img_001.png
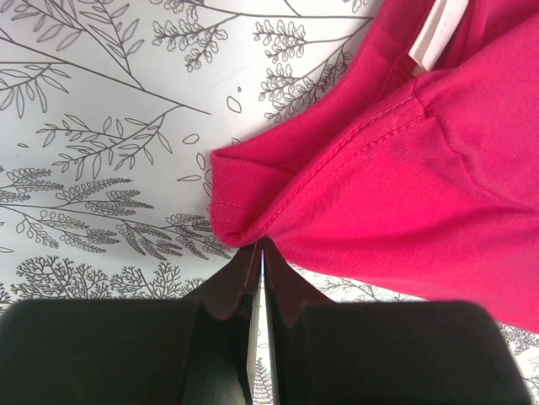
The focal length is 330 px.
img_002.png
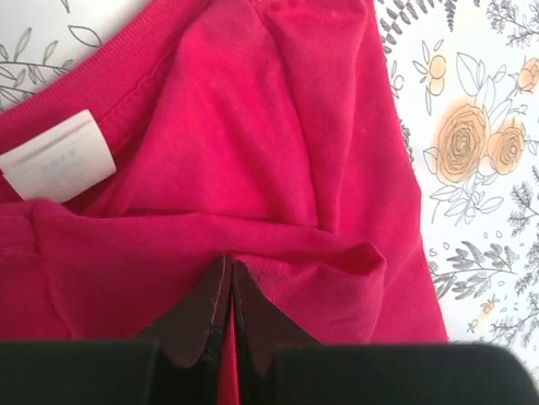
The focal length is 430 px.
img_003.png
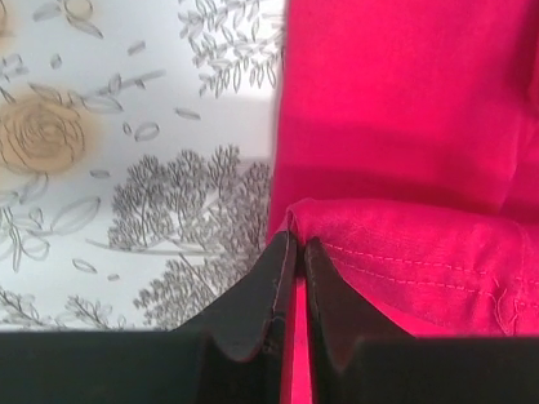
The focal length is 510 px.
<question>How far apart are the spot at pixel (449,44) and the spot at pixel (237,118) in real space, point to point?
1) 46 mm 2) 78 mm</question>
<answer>2) 78 mm</answer>
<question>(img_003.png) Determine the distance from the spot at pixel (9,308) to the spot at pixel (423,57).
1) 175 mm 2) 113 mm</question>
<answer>1) 175 mm</answer>
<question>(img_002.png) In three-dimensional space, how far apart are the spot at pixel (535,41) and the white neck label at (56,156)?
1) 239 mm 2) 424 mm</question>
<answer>1) 239 mm</answer>
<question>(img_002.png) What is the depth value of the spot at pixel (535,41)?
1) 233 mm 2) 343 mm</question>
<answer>1) 233 mm</answer>
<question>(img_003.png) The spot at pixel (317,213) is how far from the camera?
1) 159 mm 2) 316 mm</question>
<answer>1) 159 mm</answer>
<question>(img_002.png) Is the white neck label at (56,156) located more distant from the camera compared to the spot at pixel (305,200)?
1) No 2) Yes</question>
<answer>1) No</answer>
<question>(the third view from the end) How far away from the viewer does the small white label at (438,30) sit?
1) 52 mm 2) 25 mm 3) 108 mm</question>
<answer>3) 108 mm</answer>
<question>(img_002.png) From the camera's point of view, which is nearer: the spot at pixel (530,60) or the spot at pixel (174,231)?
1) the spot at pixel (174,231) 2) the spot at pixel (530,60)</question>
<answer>1) the spot at pixel (174,231)</answer>
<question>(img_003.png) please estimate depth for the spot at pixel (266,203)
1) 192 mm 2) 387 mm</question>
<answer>1) 192 mm</answer>
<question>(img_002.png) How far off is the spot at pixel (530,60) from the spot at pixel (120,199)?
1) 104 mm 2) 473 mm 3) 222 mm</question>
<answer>3) 222 mm</answer>
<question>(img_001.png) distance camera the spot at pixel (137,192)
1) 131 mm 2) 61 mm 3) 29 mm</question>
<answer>1) 131 mm</answer>
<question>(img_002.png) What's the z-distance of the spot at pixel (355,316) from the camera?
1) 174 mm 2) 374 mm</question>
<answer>1) 174 mm</answer>
